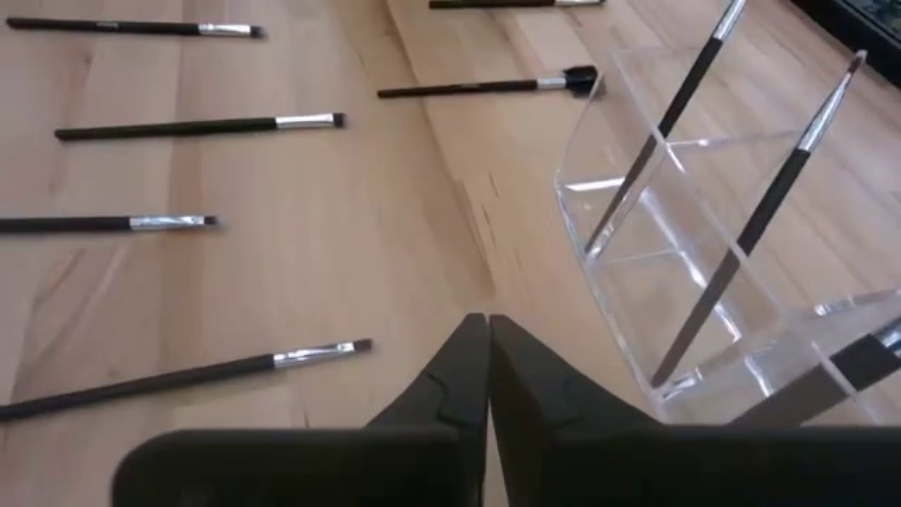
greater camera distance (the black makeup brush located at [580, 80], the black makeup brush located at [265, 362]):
The black makeup brush located at [580, 80]
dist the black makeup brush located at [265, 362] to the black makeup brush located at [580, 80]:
26.2 cm
